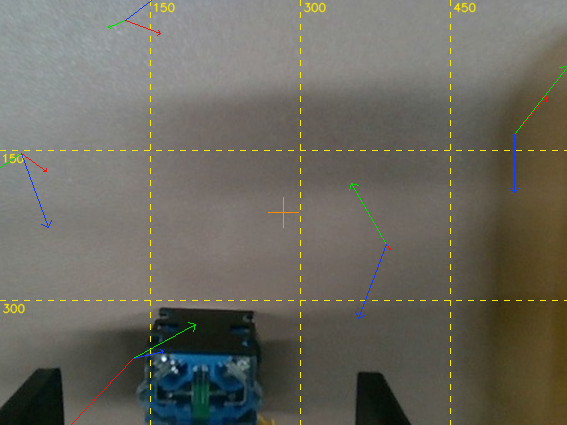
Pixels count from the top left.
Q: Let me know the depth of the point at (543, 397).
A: 18.6 cm.
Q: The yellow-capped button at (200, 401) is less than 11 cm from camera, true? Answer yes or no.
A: No.
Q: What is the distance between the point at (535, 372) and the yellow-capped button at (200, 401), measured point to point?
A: 11.9 cm.
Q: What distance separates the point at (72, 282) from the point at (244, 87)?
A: 8.5 cm.
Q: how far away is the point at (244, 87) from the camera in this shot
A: 14.9 cm.
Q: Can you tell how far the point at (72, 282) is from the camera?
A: 16.1 cm.
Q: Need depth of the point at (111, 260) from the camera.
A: 16.0 cm.
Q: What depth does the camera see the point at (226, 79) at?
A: 14.8 cm.
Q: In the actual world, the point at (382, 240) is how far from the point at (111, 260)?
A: 8.9 cm.
